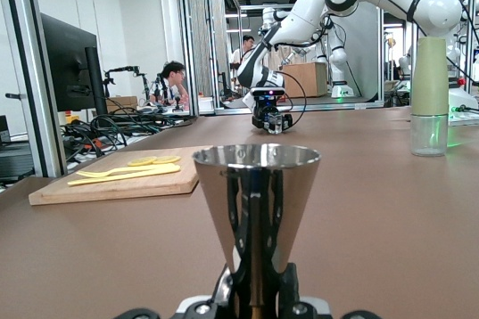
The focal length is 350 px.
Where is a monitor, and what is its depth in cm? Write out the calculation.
Position in the image: (67, 41)
Endpoints: (68, 24), (82, 109)
Apparent size = sqrt((82 - 68)**2 + (109 - 24)**2) = 86 px
Actual size ~ 30.7 cm
Distance = focal length * actual size / apparent size = 350 * 30.7 / 86 = 124.9 cm
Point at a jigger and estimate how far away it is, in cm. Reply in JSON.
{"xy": [257, 184], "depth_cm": 10.6}
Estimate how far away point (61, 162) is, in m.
0.652
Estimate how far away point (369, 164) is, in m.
0.658
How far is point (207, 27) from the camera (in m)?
2.406
